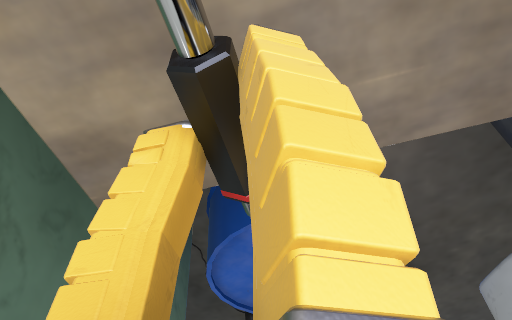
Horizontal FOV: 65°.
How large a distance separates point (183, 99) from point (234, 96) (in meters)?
0.016

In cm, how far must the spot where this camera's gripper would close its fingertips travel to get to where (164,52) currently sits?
13.5

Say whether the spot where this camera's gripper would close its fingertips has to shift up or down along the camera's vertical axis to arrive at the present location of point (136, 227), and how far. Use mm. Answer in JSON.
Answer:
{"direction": "down", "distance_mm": 29}

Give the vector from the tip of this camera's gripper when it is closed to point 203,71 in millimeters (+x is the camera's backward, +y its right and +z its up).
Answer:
(26, -11, 14)

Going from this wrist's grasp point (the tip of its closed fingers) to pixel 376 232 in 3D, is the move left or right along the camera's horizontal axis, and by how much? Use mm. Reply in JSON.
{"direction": "right", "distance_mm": 19}

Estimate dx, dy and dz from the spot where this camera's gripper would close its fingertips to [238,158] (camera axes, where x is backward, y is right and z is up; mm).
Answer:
(4, -2, -11)

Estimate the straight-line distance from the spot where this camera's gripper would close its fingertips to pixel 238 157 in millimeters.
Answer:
11

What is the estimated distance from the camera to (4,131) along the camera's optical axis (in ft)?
1.534

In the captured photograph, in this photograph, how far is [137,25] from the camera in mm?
239

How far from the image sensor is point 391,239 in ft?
0.162

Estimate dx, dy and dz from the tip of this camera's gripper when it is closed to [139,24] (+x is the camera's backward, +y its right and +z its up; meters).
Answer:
(-0.098, -0.066, 0.070)

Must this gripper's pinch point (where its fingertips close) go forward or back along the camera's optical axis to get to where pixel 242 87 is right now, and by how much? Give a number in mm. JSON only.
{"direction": "back", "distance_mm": 32}

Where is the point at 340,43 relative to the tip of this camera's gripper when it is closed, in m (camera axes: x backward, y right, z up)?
(-0.113, 0.057, 0.063)

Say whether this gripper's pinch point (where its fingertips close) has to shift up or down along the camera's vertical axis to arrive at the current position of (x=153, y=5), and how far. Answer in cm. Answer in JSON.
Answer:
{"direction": "up", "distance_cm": 7.8}

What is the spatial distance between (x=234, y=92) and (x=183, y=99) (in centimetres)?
1.6

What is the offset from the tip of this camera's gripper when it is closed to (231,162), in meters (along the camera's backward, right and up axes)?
(0.004, -0.005, -0.012)

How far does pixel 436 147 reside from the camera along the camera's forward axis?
4.901 ft

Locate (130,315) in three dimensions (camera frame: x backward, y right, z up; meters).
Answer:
(-0.089, -0.028, -0.035)

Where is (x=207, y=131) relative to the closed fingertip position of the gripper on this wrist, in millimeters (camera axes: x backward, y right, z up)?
(10, -12, -2)

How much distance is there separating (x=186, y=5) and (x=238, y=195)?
0.071m
